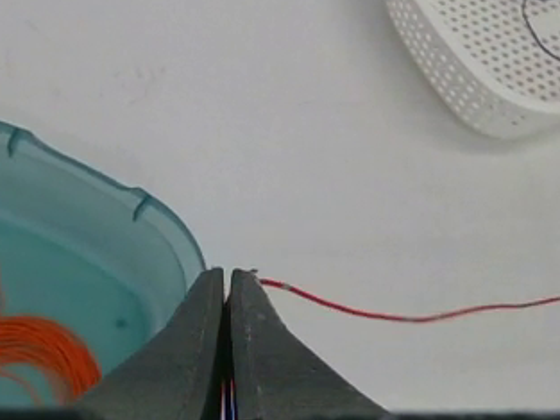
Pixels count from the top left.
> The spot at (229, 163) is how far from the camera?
0.573 m
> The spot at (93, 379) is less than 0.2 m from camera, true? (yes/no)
No
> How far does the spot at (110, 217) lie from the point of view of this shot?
0.473 m
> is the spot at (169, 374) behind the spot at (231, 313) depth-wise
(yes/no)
No
